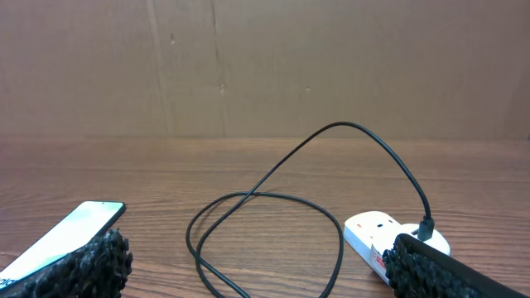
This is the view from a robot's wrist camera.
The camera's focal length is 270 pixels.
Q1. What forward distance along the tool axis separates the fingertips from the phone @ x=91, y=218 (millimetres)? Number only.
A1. 234

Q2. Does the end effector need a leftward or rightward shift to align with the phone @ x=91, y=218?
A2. left

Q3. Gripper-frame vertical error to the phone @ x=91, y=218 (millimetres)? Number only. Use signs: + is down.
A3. 182

